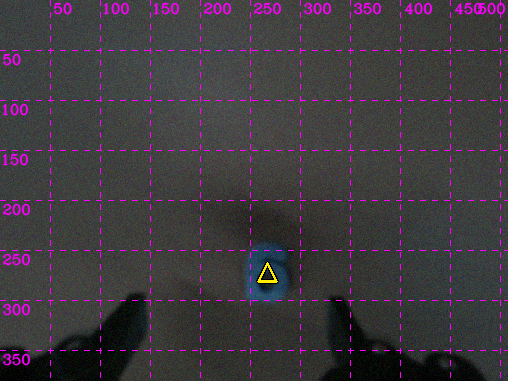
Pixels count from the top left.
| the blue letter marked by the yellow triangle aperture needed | 2.4 centimeters |
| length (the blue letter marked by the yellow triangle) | 3.5 centimeters |
